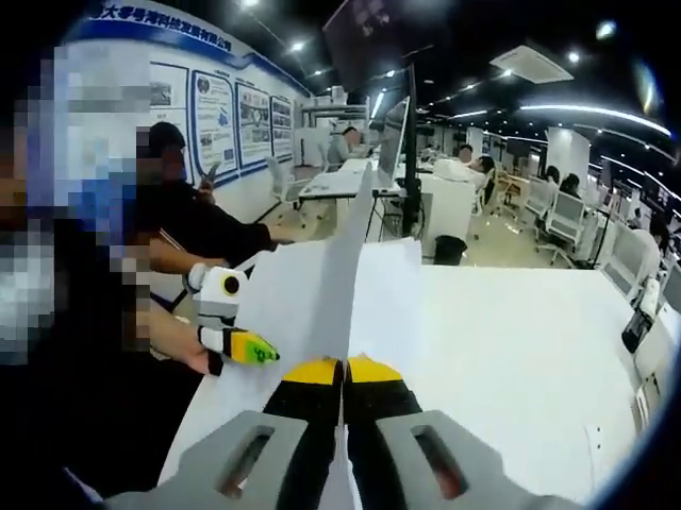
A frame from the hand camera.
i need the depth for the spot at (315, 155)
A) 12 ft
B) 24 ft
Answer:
A) 12 ft
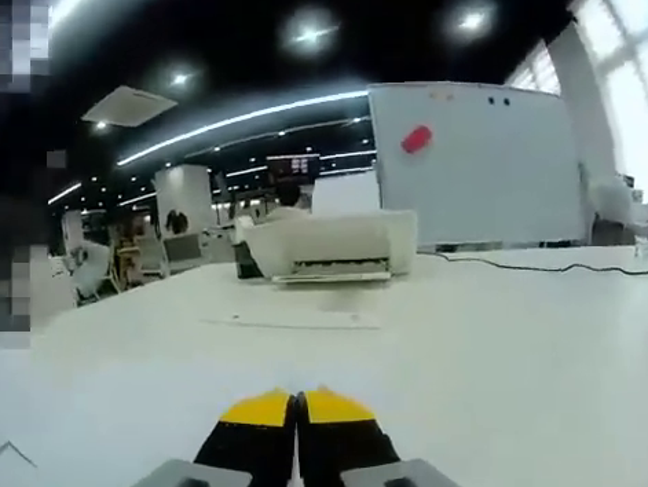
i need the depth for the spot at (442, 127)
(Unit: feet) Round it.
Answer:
3 ft.
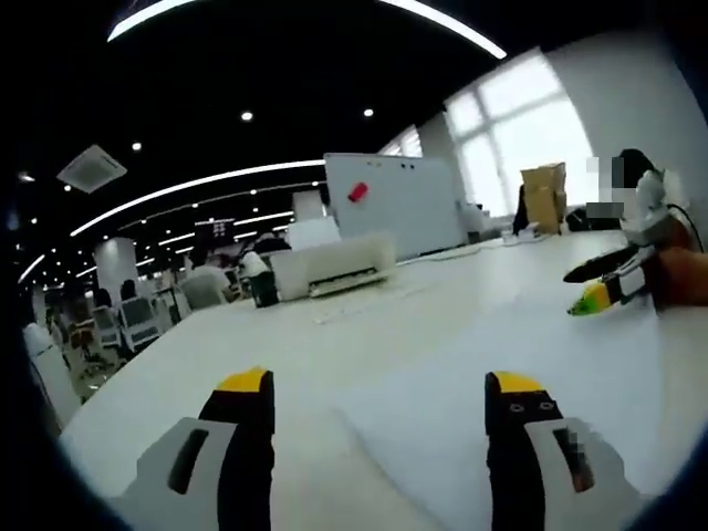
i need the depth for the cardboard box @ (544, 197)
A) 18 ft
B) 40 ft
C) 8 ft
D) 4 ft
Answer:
D) 4 ft
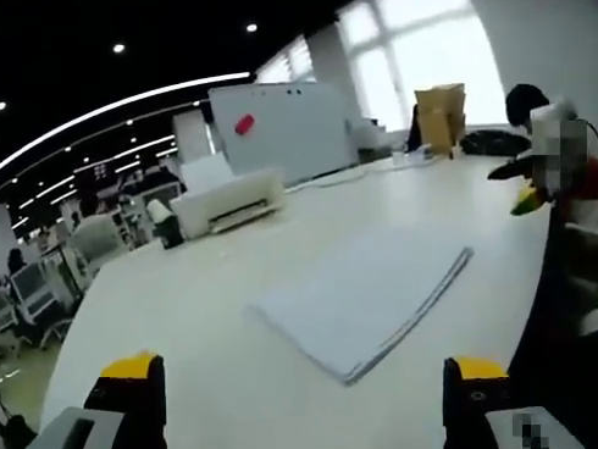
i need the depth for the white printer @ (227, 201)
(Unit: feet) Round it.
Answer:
3 ft.
